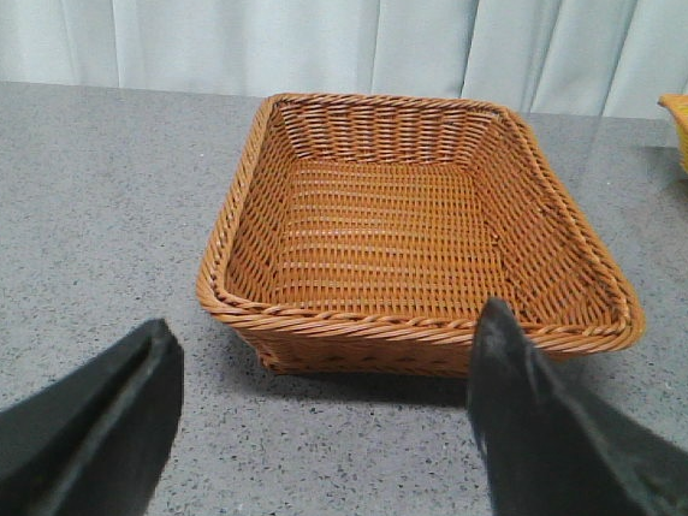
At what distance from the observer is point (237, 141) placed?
63.1 cm

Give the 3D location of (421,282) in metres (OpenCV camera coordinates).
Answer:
(0.056, 0.017, 0.426)

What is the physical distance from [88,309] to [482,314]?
13.53 inches

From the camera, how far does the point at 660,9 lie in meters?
0.69

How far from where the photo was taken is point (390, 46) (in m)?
0.71

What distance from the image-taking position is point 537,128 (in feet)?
2.35

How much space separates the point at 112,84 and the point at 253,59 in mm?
181

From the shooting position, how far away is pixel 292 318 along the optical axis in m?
0.29

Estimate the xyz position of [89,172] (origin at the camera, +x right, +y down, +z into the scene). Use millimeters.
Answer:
(-239, -80, 552)

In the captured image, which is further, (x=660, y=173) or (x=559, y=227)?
(x=660, y=173)

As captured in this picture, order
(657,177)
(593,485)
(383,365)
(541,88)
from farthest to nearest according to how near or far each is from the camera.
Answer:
(541,88)
(657,177)
(383,365)
(593,485)

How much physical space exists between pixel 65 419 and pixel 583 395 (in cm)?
7.0

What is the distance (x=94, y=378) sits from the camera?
86 millimetres

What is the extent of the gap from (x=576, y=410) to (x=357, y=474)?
24.1cm

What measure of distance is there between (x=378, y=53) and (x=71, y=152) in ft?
1.21

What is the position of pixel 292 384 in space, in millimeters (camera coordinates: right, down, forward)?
(-30, 74, 351)

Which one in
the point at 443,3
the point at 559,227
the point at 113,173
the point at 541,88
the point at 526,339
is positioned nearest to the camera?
the point at 526,339

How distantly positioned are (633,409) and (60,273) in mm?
385

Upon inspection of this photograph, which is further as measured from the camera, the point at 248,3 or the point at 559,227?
the point at 248,3

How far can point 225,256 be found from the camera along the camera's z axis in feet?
1.11

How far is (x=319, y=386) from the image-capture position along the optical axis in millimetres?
350

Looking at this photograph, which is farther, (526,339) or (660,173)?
(660,173)

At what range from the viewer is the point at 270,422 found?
327 mm
